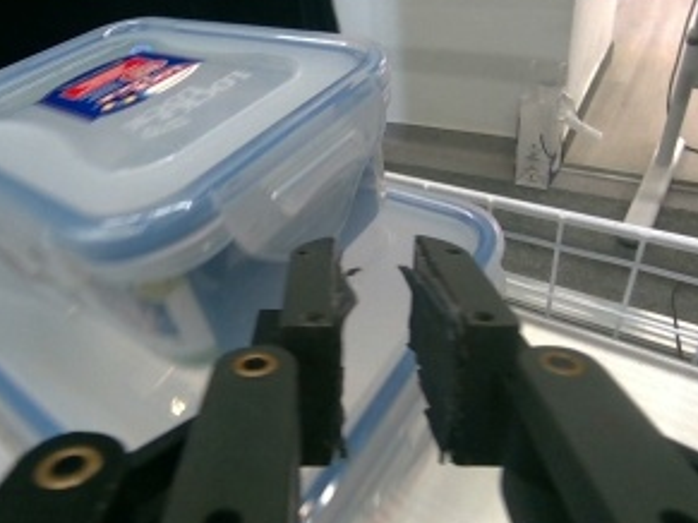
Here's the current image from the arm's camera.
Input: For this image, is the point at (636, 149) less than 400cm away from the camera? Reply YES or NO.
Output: YES
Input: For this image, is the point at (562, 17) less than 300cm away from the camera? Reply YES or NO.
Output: YES
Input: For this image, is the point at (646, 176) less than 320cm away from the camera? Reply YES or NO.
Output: YES
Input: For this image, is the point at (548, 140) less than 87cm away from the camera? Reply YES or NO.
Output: NO
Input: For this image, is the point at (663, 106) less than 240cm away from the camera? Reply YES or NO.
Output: YES
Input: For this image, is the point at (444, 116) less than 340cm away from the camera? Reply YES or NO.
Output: YES
